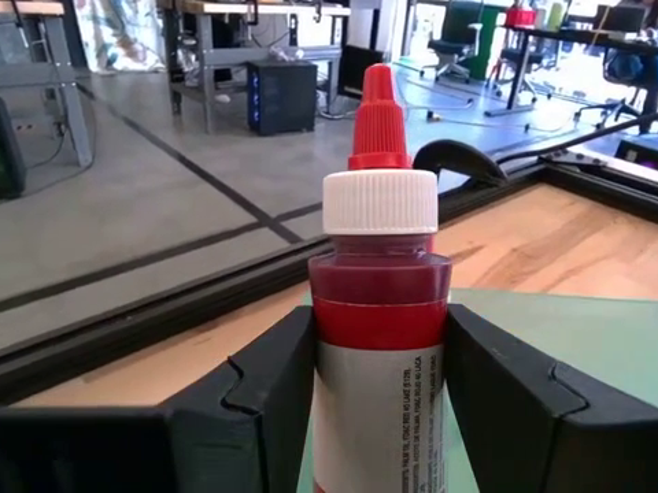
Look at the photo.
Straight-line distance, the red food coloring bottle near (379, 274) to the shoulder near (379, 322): 0.4 inches.
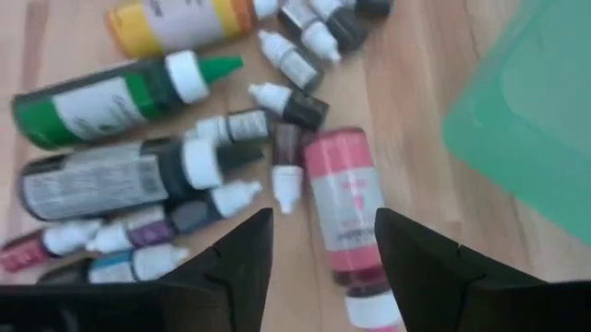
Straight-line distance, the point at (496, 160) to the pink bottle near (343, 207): 3.5 inches.
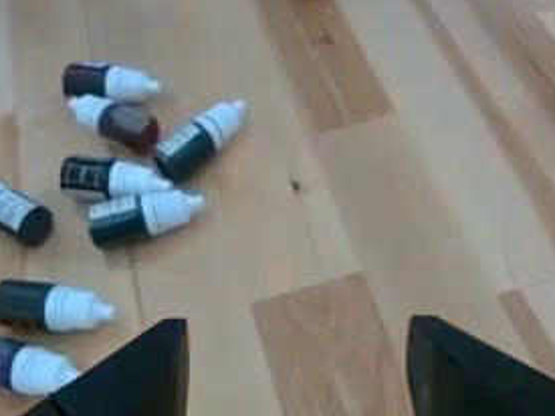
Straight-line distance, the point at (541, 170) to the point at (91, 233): 7.4 inches.
